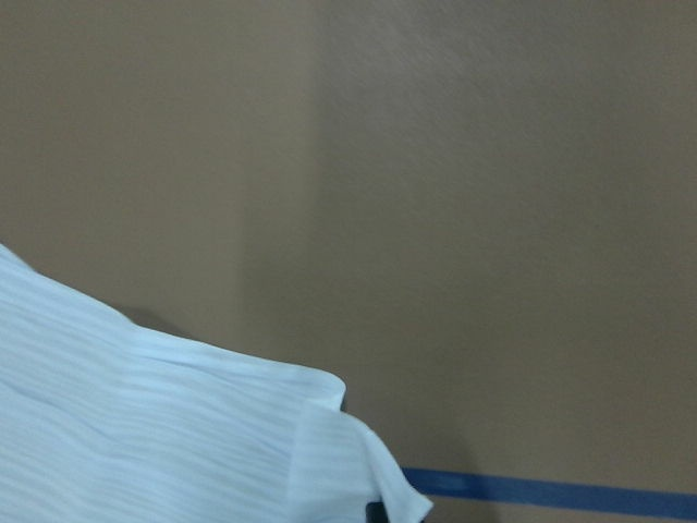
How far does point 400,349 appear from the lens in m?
0.211

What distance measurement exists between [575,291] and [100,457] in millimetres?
215

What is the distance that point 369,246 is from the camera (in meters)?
0.214

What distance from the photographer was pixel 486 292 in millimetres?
207

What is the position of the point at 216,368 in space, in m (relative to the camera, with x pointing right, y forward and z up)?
(-0.058, 0.219, -0.047)

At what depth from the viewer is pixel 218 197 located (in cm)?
22.3

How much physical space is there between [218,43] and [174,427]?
0.171 meters

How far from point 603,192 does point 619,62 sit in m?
0.053

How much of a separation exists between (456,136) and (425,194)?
0.027 meters

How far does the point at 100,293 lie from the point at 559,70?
0.221 m

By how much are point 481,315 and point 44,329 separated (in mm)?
196

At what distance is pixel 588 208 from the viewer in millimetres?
204

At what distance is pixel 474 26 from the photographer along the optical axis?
0.212 m

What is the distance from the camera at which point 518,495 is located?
0.665 ft

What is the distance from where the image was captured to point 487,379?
0.206 metres

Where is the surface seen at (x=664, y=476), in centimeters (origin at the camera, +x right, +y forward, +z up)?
(12.3, 19.6, -8.5)

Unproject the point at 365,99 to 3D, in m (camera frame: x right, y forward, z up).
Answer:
(0.007, 0.217, 0.069)

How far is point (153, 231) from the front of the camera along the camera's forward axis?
227 millimetres
